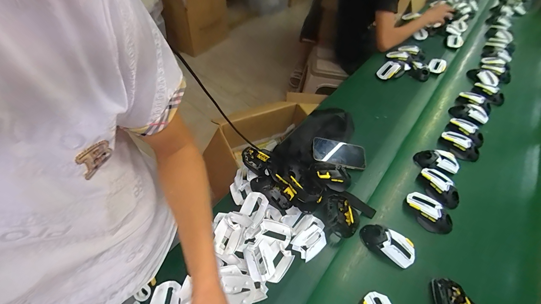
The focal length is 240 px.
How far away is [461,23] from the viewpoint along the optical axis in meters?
1.155

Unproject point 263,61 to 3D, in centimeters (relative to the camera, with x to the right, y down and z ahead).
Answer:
(-5.6, -77.7, 207.6)

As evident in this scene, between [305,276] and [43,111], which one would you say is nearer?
[43,111]

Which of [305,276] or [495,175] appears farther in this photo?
[495,175]

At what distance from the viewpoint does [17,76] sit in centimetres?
16.9

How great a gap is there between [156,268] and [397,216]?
56.7cm

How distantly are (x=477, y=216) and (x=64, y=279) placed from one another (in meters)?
1.391

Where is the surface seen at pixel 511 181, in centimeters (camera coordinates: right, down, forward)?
(100.1, 12.3, 100.1)

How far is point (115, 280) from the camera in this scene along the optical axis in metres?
0.358

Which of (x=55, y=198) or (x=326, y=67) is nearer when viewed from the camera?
(x=55, y=198)

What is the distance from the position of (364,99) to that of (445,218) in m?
0.510

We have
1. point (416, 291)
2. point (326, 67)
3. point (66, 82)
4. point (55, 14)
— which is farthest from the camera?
point (326, 67)

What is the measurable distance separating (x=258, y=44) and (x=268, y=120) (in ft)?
4.394

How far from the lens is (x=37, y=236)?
9.24 inches

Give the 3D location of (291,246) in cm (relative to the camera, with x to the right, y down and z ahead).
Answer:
(4.8, 21.3, 54.3)

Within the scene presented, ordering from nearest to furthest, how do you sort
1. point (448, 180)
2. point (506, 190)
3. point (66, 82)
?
point (66, 82), point (448, 180), point (506, 190)

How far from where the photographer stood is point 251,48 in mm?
2167

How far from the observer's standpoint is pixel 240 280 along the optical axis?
49.3 cm

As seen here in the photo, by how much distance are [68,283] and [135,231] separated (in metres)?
0.094

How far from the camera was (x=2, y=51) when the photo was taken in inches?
6.25

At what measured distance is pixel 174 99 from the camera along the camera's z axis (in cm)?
32.6

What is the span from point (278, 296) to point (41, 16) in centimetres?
53.8

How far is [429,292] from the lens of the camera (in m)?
0.512
